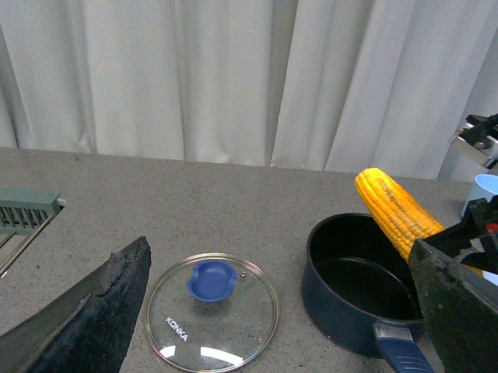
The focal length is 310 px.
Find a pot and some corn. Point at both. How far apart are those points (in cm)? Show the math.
Pot: pixel (359, 291), depth ≈ 42.5 cm
Corn: pixel (403, 221), depth ≈ 32.2 cm
Difference in the image plane ≈ 10.8 cm
Depth difference = 42.5 − 32.2 = 10.3 cm
Straight-line distance = √(difference in the image plane² + depth difference²) = √(10.8² + 10.3²) = 14.9 cm
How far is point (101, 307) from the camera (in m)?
0.071
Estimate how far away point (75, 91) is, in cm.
65.7
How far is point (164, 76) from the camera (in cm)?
61.3
